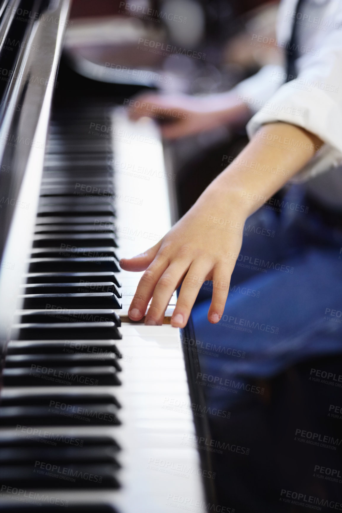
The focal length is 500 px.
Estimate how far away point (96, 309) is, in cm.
46.5
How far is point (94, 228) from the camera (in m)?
0.576
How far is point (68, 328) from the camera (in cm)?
43.7
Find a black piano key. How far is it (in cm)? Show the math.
Position in the image: (61, 360)
Edge pixels: (4, 360), (116, 360)
Size in pixels = 116 - 4 = 112 px
True size ≈ 9.3 cm
Distance from the camera = focal length · true size / size in pixels = 500 · 9.3 / 112 = 41.5 cm
